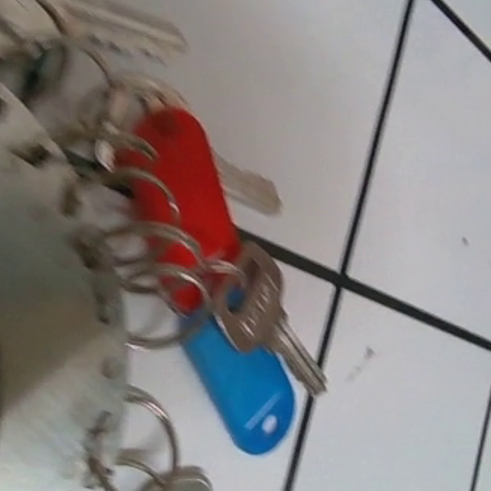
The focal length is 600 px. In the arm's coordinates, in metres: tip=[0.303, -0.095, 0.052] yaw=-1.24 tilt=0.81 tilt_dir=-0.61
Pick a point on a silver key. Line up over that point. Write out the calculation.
Silver key: pixel (255, 318)
Going straight down, the gripper lands at: (105, 399)
Offset right in the image ≈ 0.037 m
Offset up in the image ≈ 0.015 m
Image right, in the arm's axes = (cos(yaw), sin(yaw)) = (cos(-1.24), sin(-1.24)) = (0.325, -0.946)
Image up, in the arm's axes = (-sin(yaw), cos(yaw)) = (0.946, 0.325)
Move = offset right × image right + offset up × image up = 0.037 × (0.325, -0.946) + 0.015 × (0.946, 0.325) = (0.026, -0.030) m
Target = tip + move = (0.303, -0.095) + (0.026, -0.030) = (0.329, -0.125) m
Distance to move = √(0.026² + (-0.030)²) = 0.040 m
Already lined up (within 0.02 m)? 0.040 ≥ 0.02, so no
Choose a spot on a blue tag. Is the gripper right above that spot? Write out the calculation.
Blue tag: pixel (240, 392)
Going straight down, the gripper lands at: (105, 399)
Offset right in the image ≈ 0.034 m
Offset up in the image ≈ -0.003 m
Image right, in the arm's axes = (cos(yaw), sin(yaw)) = (cos(-1.24), sin(-1.24)) = (0.325, -0.946)
Image up, in the arm's axes = (-sin(yaw), cos(yaw)) = (0.946, 0.325)
Move = offset right × image right + offset up × image up = 0.034 × (0.325, -0.946) + (-0.003) × (0.946, 0.325) = (0.008, -0.033) m
Target = tip + move = (0.303, -0.095) + (0.008, -0.033) = (0.311, -0.128) m
Distance to move = √(0.008² + (-0.033)²) = 0.034 m
Lined up (within 0.02 m)? 0.034 ≥ 0.02, so no
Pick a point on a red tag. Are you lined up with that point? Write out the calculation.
Red tag: pixel (181, 205)
Going straight down, the gripper lands at: (105, 399)
Offset right in the image ≈ 0.013 m
Offset up in the image ≈ 0.042 m
Image right, in the arm's axes = (cos(yaw), sin(yaw)) = (cos(-1.24), sin(-1.24)) = (0.325, -0.946)
Image up, in the arm's axes = (-sin(yaw), cos(yaw)) = (0.946, 0.325)
Move = offset right × image right + offset up × image up = 0.013 × (0.325, -0.946) + 0.042 × (0.946, 0.325) = (0.044, 0.001) m
Target = tip + move = (0.303, -0.095) + (0.044, 0.001) = (0.347, -0.094) m
Distance to move = √(0.044² + 0.001²) = 0.044 m
Lined up (within 0.02 m)? 0.044 ≥ 0.02, so no
